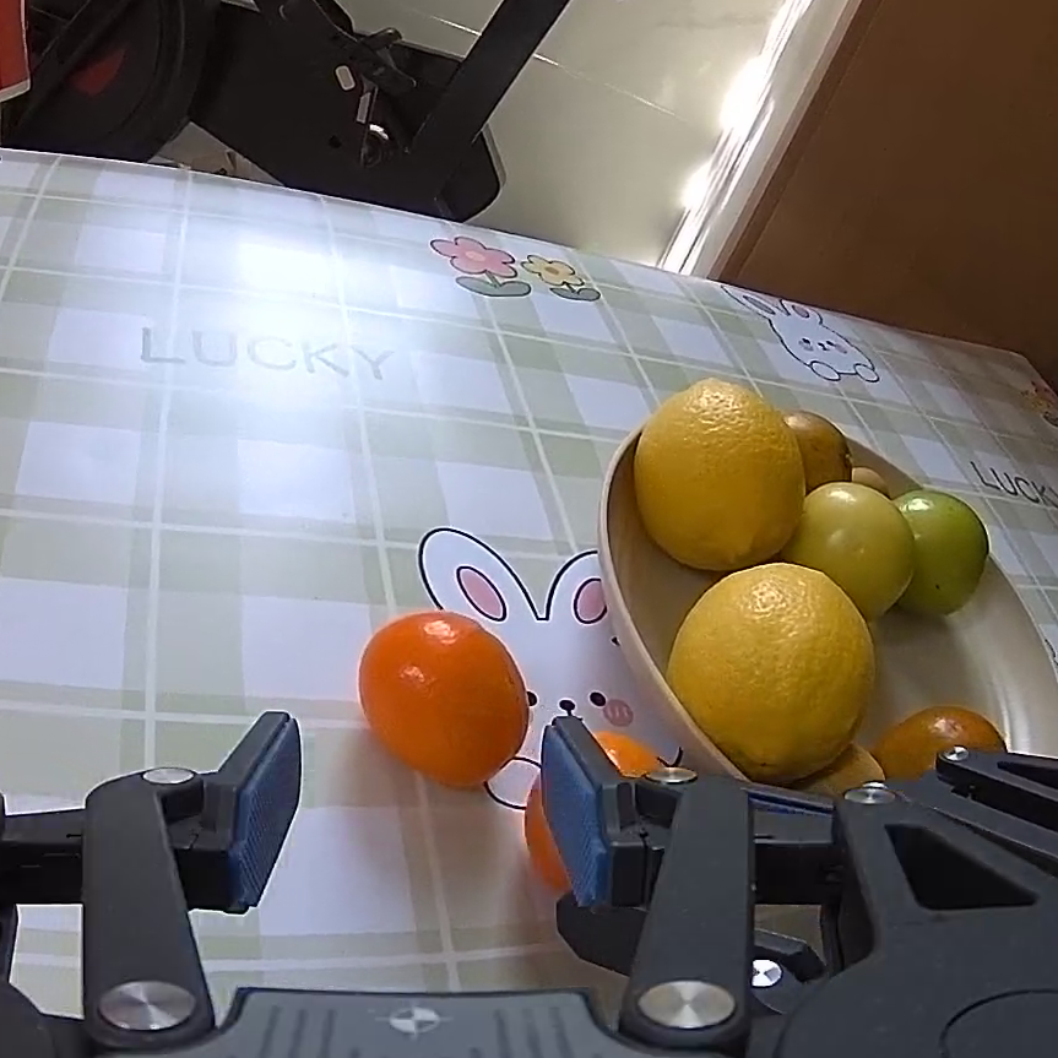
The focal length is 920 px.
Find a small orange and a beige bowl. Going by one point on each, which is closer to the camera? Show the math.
Small orange: at (444, 700), depth ≈ 20.0 cm
Beige bowl: at (982, 656), depth ≈ 29.8 cm
Compare the depths: 20.0 < 29.8
Answer: small orange
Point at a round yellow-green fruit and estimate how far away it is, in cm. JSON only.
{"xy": [771, 667], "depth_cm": 20.5}
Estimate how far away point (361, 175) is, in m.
1.03
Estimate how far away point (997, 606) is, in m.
0.30
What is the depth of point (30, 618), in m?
0.21
